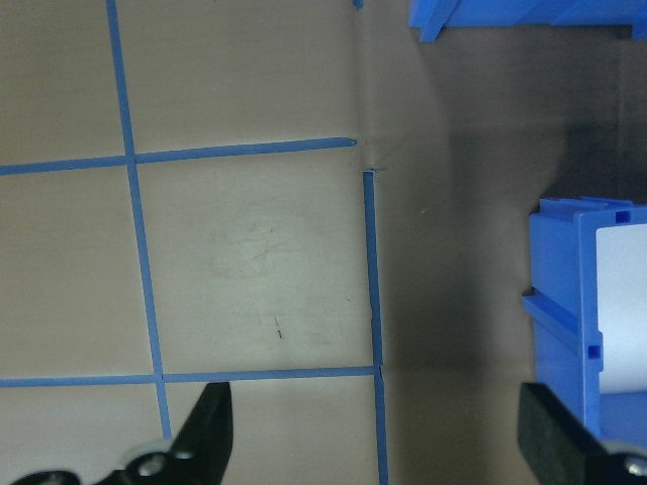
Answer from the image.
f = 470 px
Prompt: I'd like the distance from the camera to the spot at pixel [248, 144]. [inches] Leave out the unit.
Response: 18.4

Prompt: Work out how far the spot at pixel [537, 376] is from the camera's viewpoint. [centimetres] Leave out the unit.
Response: 48.0

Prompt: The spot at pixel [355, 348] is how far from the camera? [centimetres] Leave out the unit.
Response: 49.4

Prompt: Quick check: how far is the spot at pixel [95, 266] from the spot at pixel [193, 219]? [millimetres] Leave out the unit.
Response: 122

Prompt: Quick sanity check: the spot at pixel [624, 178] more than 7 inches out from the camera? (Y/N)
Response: Y.

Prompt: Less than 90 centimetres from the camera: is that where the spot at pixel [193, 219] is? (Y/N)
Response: Y.

